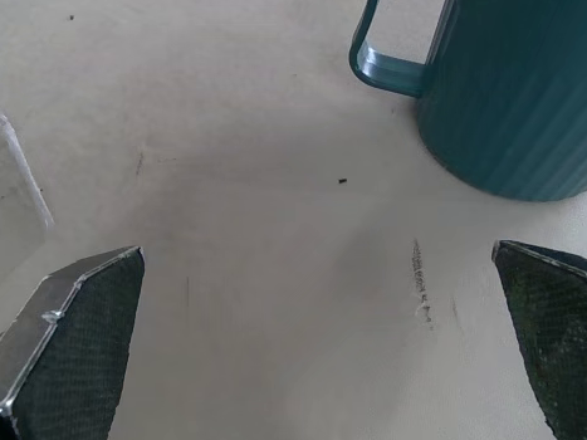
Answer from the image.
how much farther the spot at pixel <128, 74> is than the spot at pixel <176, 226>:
37 millimetres
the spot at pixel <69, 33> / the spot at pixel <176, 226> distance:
113 millimetres
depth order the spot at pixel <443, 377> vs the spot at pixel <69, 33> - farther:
the spot at pixel <69, 33>
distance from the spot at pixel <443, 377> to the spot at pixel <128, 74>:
158 millimetres
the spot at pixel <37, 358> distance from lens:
60 millimetres
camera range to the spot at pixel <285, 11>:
224 millimetres
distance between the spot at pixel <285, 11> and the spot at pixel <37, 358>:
201 millimetres
